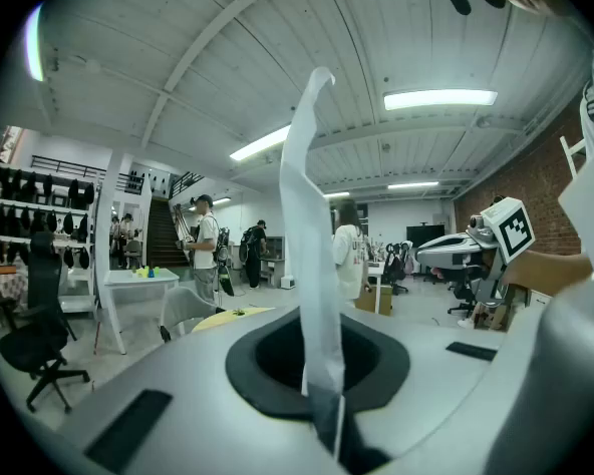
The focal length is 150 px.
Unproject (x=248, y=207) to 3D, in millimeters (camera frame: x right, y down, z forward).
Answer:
(-1589, -955, 4788)

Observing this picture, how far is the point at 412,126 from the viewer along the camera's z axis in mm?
1384

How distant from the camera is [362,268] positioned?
1285mm

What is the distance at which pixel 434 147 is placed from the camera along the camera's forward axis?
1.88 metres

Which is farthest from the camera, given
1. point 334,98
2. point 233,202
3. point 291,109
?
point 233,202

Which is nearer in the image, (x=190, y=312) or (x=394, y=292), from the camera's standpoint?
(x=190, y=312)

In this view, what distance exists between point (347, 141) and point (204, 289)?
2.72m

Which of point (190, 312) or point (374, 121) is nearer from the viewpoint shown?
point (190, 312)

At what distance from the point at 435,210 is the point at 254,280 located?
5873 millimetres

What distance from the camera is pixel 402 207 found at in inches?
172.49

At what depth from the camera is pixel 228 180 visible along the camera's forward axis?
3.47m

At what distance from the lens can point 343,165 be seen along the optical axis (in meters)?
3.11

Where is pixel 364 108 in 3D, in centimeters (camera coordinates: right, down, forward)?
(85.3, -166.2, 146.4)

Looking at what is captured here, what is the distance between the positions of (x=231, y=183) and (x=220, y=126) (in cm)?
185.2

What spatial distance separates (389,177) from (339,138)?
220.2cm

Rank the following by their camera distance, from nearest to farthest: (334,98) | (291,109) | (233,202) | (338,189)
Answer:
1. (334,98)
2. (291,109)
3. (338,189)
4. (233,202)

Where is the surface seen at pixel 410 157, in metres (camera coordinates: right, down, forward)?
(2.318, -1.626, 2.393)

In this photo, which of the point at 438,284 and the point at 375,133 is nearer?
the point at 375,133

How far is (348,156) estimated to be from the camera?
8.933 feet

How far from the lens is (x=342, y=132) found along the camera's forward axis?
1932 mm

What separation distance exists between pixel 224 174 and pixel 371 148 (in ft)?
10.87

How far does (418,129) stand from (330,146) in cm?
130.1

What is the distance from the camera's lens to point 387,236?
15.134 feet
